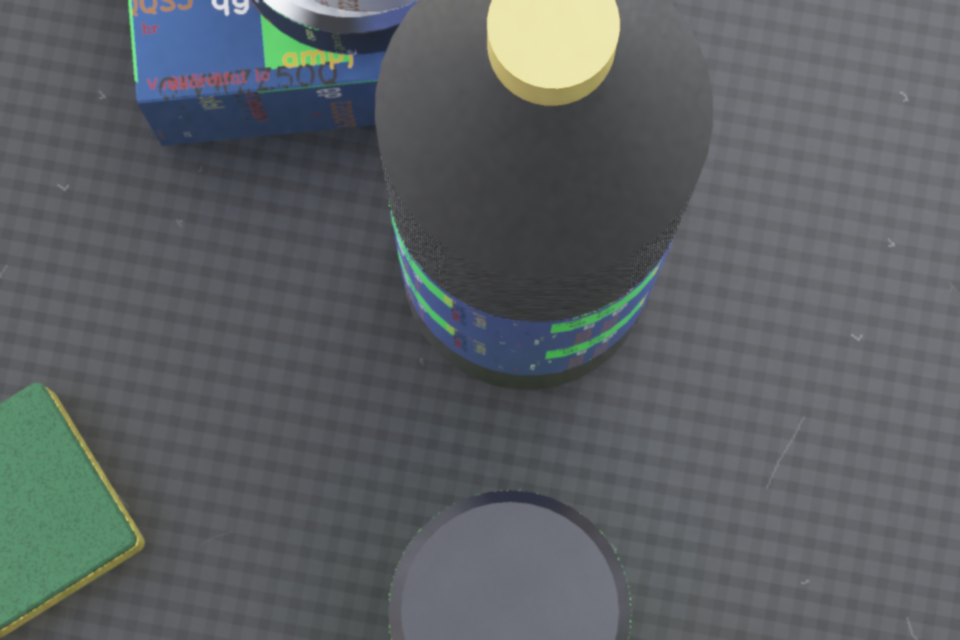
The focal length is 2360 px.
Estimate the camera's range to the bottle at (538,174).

57 centimeters

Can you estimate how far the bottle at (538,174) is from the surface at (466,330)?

16 centimeters

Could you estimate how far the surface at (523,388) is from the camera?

83 centimeters

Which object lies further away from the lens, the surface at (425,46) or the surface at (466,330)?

The surface at (466,330)

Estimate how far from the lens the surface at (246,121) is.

82 centimeters

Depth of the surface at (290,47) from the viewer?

79 centimeters

